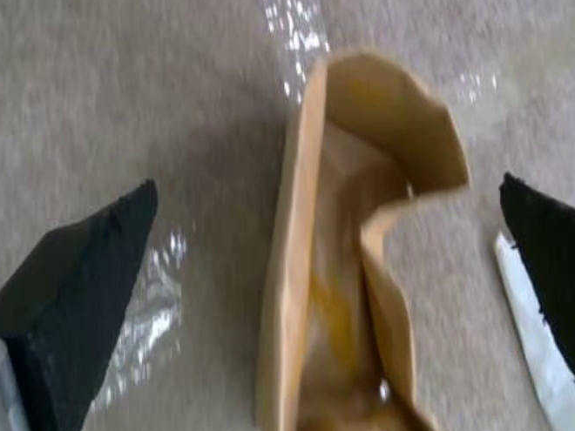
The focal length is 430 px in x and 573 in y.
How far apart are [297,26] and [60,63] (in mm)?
117

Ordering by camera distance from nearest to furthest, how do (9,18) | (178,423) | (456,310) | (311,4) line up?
(9,18), (178,423), (311,4), (456,310)

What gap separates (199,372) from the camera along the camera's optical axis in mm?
192

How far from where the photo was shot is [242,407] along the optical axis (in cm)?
20.2

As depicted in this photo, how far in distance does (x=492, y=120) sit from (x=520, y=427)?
7.20 inches

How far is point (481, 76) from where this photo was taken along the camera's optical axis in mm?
320

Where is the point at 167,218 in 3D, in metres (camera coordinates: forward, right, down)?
(0.186, -0.052, 0.001)

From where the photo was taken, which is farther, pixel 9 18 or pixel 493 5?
pixel 493 5

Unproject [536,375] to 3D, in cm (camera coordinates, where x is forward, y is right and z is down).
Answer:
(34.4, 20.5, 9.9)

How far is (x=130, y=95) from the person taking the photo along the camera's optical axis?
17.9 centimetres

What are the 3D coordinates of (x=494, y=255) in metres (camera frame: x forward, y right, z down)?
(0.319, 0.159, 0.023)

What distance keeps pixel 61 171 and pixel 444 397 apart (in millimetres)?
249

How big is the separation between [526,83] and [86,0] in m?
0.345

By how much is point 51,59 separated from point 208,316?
0.102 m

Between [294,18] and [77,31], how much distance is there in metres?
0.108

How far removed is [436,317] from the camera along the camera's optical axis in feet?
0.922

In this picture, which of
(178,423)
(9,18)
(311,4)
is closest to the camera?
(9,18)

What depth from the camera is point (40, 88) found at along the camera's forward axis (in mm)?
161

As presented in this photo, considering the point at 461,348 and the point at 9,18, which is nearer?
the point at 9,18

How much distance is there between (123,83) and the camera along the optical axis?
0.583ft

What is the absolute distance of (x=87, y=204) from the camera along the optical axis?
169mm

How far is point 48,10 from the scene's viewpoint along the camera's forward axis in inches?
6.43

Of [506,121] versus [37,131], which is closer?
[37,131]
